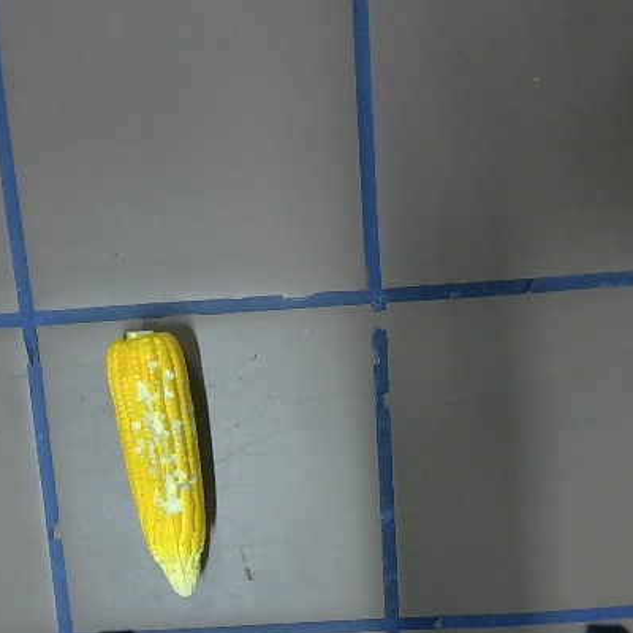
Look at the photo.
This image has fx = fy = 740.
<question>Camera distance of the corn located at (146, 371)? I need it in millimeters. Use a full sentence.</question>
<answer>The z-distance from the camera to the corn located at (146, 371) is 460 mm.</answer>
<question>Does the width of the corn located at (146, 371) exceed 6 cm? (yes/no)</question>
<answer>No.</answer>
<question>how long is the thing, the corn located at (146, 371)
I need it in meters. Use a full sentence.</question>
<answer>From one end to the other, the corn located at (146, 371) is roughly 0.182 m.</answer>
